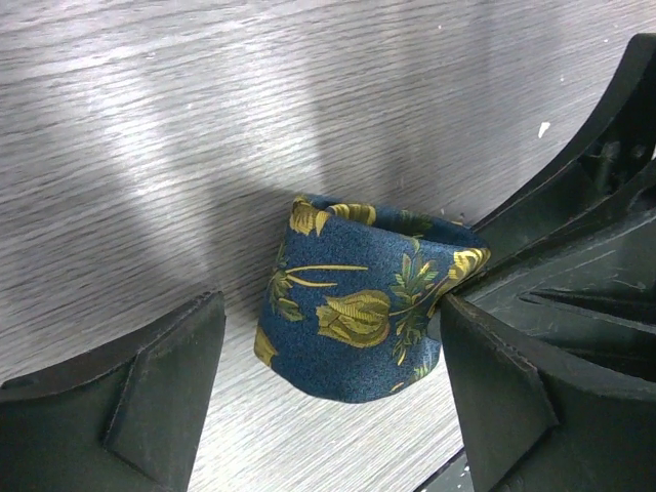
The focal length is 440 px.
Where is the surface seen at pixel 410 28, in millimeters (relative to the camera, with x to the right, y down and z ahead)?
(31, -82, 166)

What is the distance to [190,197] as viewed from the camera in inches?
5.40

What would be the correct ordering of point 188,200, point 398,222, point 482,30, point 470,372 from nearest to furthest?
point 470,372 → point 188,200 → point 398,222 → point 482,30

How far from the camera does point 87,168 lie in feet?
0.39

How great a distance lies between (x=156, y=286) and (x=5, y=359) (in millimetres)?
43

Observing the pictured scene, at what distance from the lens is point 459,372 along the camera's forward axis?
125 mm

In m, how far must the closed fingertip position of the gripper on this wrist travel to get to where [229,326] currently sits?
0.04

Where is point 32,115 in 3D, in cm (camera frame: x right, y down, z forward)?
(-7.2, -3.2, 10.9)

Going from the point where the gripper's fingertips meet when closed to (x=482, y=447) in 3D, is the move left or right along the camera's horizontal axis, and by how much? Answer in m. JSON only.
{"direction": "right", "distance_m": 0.036}

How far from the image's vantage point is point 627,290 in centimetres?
13.4

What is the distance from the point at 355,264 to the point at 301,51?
0.239 ft

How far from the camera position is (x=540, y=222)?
0.560ft

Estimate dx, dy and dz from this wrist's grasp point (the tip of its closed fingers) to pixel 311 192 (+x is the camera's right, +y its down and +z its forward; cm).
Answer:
(-0.7, -3.8, 1.2)

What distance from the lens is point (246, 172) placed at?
145 millimetres

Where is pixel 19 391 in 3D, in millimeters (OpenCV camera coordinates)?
(-46, 22, 66)

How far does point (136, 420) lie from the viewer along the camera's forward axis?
3.37 inches

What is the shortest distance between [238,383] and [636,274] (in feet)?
0.46

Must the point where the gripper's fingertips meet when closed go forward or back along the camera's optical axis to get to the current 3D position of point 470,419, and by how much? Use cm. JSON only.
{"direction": "back", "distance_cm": 3.5}

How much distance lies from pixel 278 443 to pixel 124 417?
0.12 m

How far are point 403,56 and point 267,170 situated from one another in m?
0.07

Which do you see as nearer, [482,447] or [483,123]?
[482,447]

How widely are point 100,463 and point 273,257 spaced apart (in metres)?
0.10

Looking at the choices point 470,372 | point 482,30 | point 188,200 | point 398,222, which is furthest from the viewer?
point 482,30

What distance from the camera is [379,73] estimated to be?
0.16 metres

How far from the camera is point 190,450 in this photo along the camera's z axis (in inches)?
4.61

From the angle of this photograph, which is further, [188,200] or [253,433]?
[253,433]
